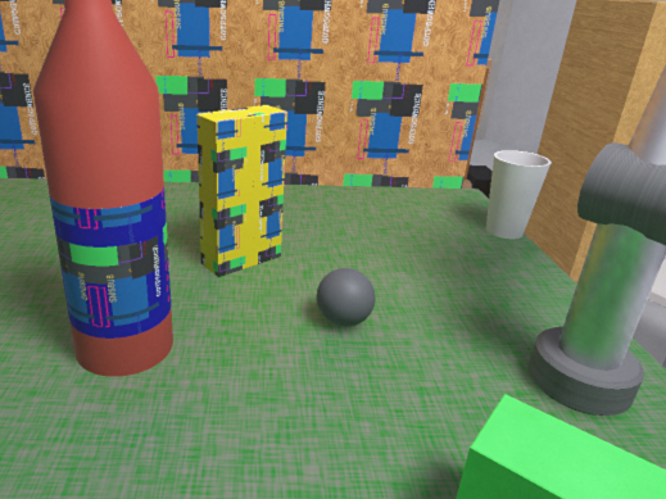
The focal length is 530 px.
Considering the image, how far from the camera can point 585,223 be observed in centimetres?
164.6

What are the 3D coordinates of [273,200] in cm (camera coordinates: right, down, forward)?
(-6.9, -5.6, 60.1)

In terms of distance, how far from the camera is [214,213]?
0.555 metres

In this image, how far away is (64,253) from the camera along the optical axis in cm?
38.4

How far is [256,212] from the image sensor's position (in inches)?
23.17

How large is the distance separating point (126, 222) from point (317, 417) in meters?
0.211

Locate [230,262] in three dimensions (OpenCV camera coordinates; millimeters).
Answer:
(-118, 14, 591)

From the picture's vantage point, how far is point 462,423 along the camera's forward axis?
0.431 metres

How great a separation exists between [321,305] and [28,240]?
1.297 ft

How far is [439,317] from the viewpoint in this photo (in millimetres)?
561

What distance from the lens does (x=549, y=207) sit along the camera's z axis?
6.007 ft

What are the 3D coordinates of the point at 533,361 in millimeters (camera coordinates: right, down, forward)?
(169, 95, 483)

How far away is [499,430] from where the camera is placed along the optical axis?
0.318 m

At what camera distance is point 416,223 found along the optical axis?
76.9 centimetres
